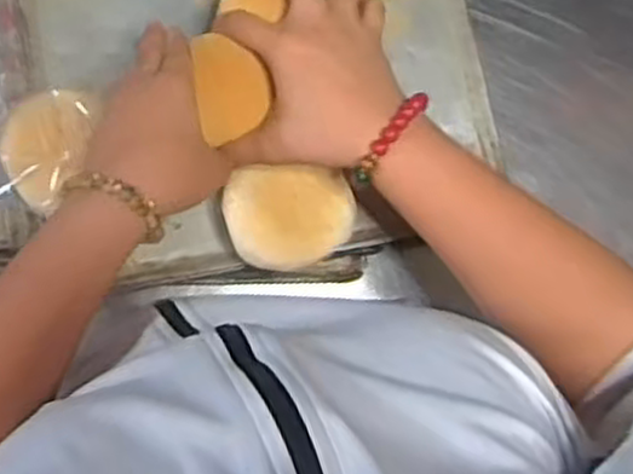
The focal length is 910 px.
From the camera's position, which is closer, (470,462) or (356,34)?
(470,462)

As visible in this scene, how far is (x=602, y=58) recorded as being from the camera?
0.748 meters

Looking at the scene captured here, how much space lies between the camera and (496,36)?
0.742 metres

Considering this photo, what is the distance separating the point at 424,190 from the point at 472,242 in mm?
38

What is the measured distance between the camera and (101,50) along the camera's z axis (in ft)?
2.199

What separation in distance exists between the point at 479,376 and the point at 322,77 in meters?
0.229

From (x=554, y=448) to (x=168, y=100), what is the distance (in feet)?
0.893

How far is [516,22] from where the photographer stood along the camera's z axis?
75.0 cm

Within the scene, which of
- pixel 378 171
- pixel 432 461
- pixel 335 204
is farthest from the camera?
pixel 335 204

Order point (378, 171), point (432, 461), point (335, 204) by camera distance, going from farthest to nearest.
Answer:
point (335, 204)
point (378, 171)
point (432, 461)

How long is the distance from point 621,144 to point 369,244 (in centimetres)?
21.4

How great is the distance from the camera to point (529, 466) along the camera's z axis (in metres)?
0.341

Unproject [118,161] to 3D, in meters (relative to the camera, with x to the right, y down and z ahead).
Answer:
(-0.107, -0.041, 0.482)

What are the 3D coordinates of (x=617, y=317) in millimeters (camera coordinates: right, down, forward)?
(155, 40, 508)

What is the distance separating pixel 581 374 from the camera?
1.669 feet

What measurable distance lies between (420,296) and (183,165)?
28.3cm

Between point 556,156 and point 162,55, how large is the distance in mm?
336

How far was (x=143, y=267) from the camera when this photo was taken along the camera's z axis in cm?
65.1

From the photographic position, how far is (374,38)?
57.3 centimetres

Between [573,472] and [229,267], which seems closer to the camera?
[573,472]

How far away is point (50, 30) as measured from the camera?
654 mm

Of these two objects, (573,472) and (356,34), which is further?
(356,34)

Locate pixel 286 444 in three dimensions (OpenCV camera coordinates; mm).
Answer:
(-11, 67, 312)
